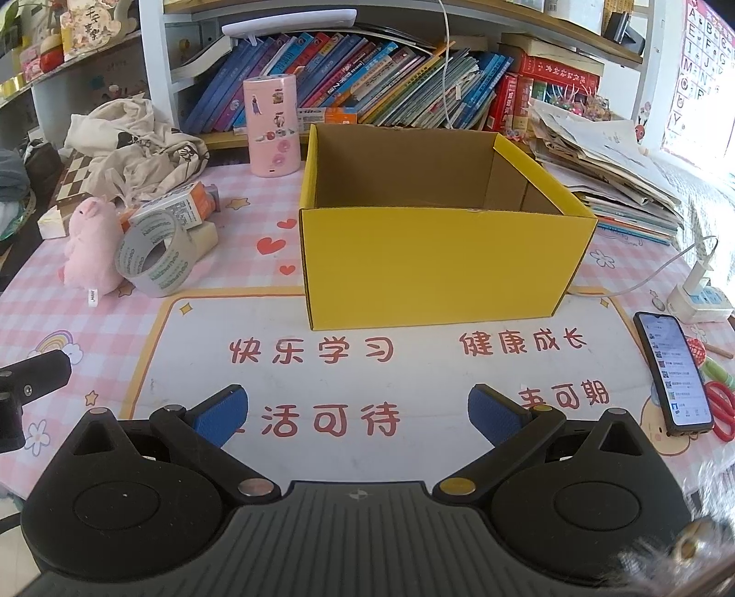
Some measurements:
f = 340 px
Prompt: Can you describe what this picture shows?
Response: An open yellow box sits on a desk with a pink plush toy, a roll of tape, a phone and a stack of papers around it, a shelf of books behind it, and the black gripper in the foreground.

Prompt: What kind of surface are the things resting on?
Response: They are on a desk with a pink-and-white checked cover that has Chinese writing on a white panel.

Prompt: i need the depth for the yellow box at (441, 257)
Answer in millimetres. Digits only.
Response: 245

